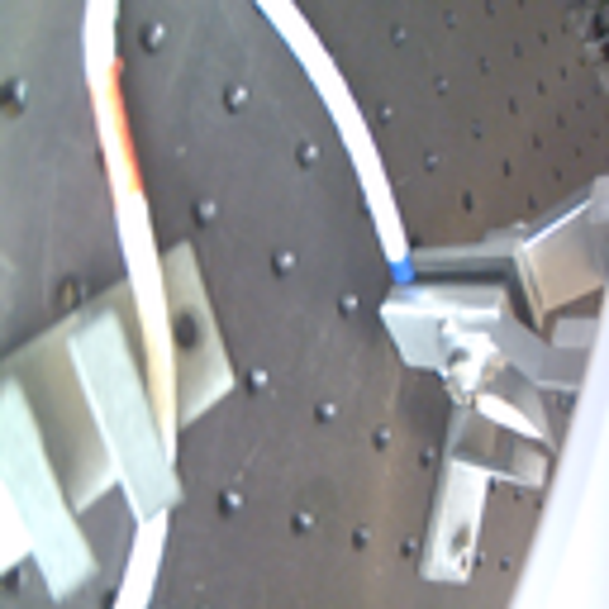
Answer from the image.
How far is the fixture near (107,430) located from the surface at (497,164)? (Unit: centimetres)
17.8cm
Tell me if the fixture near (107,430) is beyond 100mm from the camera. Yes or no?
No
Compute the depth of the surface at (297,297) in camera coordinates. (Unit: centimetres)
13.7cm
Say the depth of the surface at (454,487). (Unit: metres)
0.176m
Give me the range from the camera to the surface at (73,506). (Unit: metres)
0.098m
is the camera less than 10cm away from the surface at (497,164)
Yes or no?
No
